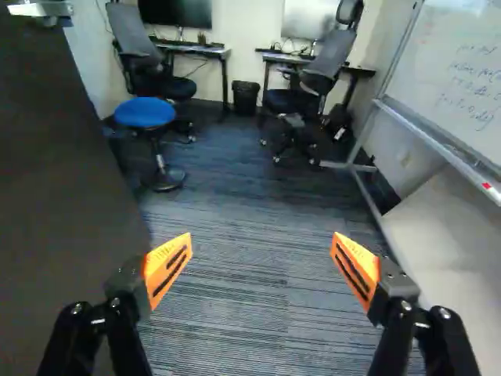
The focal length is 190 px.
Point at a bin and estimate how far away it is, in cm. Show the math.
Location: (246, 97)
Endpoints: (233, 96), (256, 100)
Size in the image = √((256 - 233)² + (100 - 96)²) = 23 px
True size ≈ 31.0 cm
Distance = focal length · true size / size in the image = 190 · 31.0 / 23 = 256.1 cm
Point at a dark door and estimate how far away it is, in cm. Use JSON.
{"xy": [63, 197], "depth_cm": 46.8}
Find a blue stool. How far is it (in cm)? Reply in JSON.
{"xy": [145, 113], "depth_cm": 106.6}
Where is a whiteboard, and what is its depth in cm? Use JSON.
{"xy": [463, 77], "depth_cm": 75.4}
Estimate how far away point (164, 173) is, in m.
1.38
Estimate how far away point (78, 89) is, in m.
0.53
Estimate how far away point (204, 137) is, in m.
2.09
